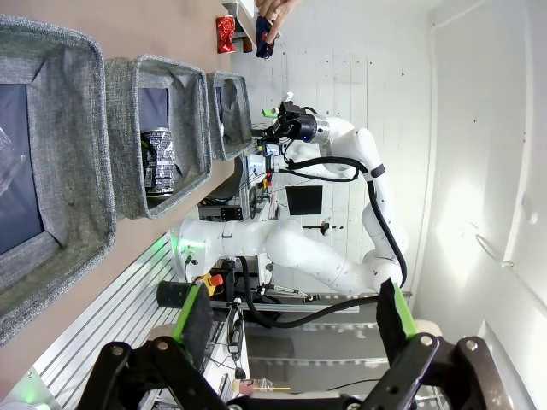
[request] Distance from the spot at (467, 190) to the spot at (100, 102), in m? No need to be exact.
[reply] It comes to 3.02 m.
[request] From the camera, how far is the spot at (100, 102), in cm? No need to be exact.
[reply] Maybe 26 cm.
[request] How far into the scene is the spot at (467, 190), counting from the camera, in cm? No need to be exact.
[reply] The spot at (467, 190) sits about 255 cm away.
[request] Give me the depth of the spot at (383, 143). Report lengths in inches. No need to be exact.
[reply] It's about 137 in away.
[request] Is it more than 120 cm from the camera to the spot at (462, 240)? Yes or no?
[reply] yes
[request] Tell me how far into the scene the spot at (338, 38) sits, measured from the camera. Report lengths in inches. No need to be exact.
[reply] The depth is 127 in.
